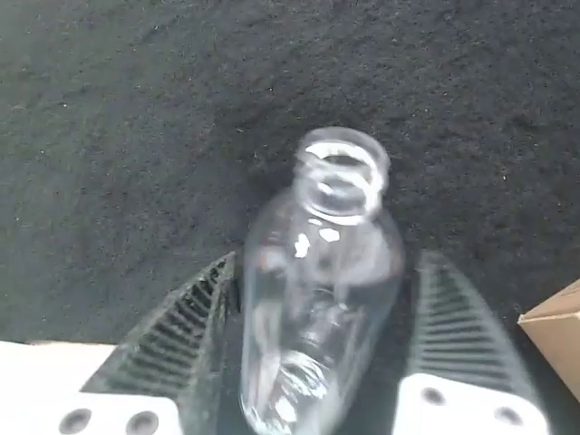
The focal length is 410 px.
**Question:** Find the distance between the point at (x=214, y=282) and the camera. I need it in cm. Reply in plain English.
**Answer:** From the lens, the point at (x=214, y=282) is about 10.8 cm away.

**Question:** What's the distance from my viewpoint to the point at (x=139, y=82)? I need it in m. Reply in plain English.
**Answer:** Measured from the camera, the point at (x=139, y=82) is 0.244 m away.

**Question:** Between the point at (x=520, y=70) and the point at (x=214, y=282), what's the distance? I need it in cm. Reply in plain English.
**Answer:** The segment joining the point at (x=520, y=70) and the point at (x=214, y=282) has a length of 19.7 cm.

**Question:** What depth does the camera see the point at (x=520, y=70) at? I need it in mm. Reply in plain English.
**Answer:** From where the picture was taken, the point at (x=520, y=70) is about 212 mm away.

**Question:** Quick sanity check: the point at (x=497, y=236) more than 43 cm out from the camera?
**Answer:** no

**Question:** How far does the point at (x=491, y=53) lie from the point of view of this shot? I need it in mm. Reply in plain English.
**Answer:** From where the picture was taken, the point at (x=491, y=53) is about 217 mm away.

